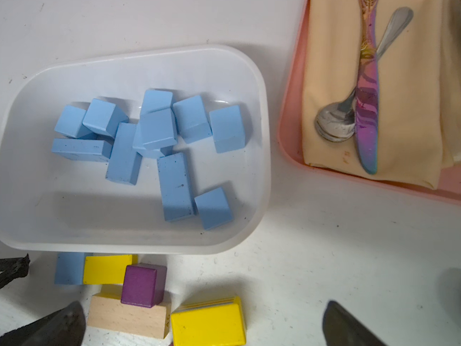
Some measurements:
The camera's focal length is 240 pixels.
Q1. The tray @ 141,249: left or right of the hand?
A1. left

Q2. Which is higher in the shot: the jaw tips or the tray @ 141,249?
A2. the tray @ 141,249

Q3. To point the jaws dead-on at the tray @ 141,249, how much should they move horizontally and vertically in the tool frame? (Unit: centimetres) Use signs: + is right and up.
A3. [-4.7, -3.4]

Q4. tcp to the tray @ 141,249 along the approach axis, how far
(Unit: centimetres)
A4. 7.2

